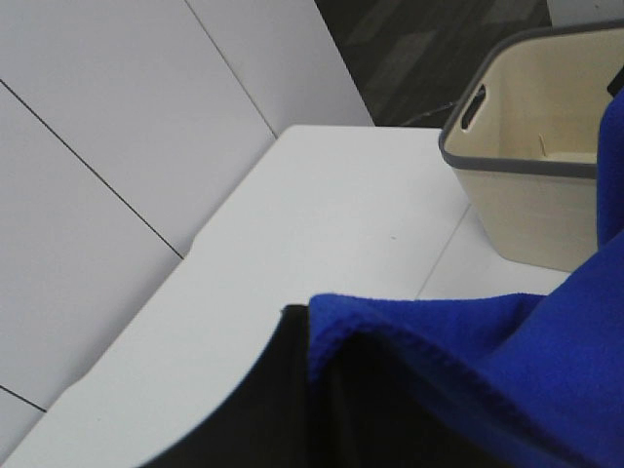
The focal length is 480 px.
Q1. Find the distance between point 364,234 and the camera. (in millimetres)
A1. 865 millimetres

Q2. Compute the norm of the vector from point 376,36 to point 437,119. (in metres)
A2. 1.137 metres

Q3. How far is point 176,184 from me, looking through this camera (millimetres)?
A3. 1081 millimetres

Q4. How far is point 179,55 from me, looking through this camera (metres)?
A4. 1.033 metres

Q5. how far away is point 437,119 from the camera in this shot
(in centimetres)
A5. 220.2 centimetres

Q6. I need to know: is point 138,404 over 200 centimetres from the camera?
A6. No

